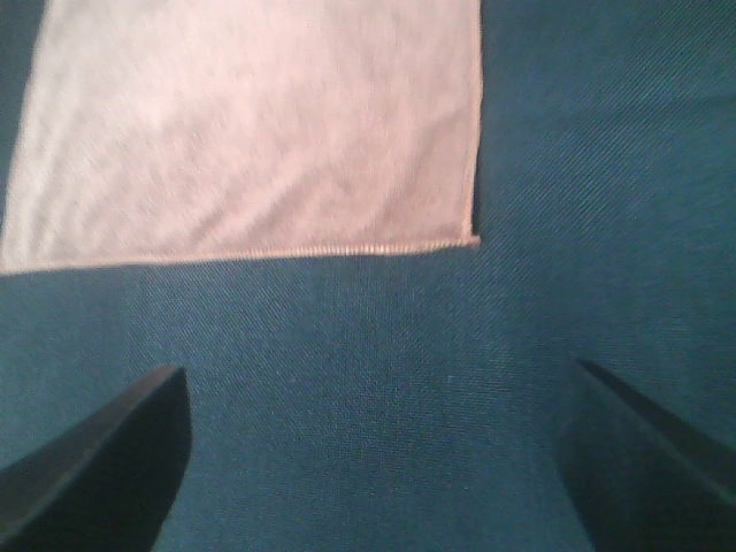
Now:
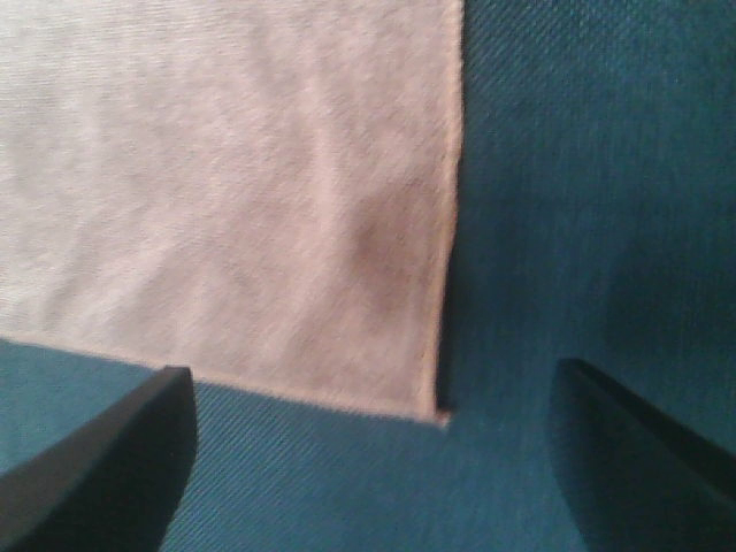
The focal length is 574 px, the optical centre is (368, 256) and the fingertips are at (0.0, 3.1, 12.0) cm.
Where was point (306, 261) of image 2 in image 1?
[390, 168]
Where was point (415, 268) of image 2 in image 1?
[458, 159]
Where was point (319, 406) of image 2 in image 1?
[395, 253]
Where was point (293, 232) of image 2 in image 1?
[382, 154]
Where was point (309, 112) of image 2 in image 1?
[396, 90]
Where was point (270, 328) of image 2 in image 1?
[364, 211]
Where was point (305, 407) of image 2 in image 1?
[385, 257]
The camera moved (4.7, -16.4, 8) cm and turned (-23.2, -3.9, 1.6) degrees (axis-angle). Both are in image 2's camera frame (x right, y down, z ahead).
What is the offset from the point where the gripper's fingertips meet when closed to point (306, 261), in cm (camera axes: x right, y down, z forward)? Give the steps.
Same point in image 1: (390, 168)
Lens distortion: small
Corrected for the turn = (390, 168) rotated by (23.2, 3.9, -1.6) degrees = (430, -104)
Disparity in y = -104 − 261 = -365 px
Pixels from centre = -104 − 256 = -360 px
Depth = (focal length × move down − pixels from centre × move ahead) / disparity = (574 × (-16.4) − (-360) × 8) / (-365) = (-9413.6 − (-2880)) / (-365) = -6533.6 / (-365) = 17.9 cm
Right of the camera = (x − centre x) × depth / focal length = (306 − 368) × 17.9 / 574 = -1.9 cm
Down from the camera = (y − centre y) × depth / focal length = (261 − 256) × 17.9 / 574 = 0.2 cm
From the fingertips = (right, down, depth) − fingertips = (-1.9, 0.2, 17.9) − (0.0, 3.1, 12.0) = (-1.9, -2.9, 5.9) cm
Between the fingers? no
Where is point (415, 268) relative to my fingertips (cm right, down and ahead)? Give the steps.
Same point in image 1: (458, 159)
Lens distortion: small
Corrected for the turn = (458, 159) rotated by (23.2, 3.9, -1.6) degrees = (512, -121)
Disparity in y = -121 − 268 = -389 px
Pixels from centre = -121 − 256 = -377 px
Depth = (focal length × move down − pixels from centre × move ahead) / disparity = (574 × (-16.4) − (-377) × 8) / (-389) = (-9413.6 − (-3016)) / (-389) = -6397.6 / (-389) = 16.4 cm
Right of the camera = (x − centre x) × depth / focal length = (415 − 368) × 16.4 / 574 = 1.3 cm
Down from the camera = (y − centre y) × depth / focal length = (268 − 256) × 16.4 / 574 = 0.3 cm
From the fingertips = (right, down, depth) − fingertips = (1.3, 0.3, 16.4) − (0.0, 3.1, 12.0) = (1.3, -2.8, 4.4) cm
Between the fingers? no
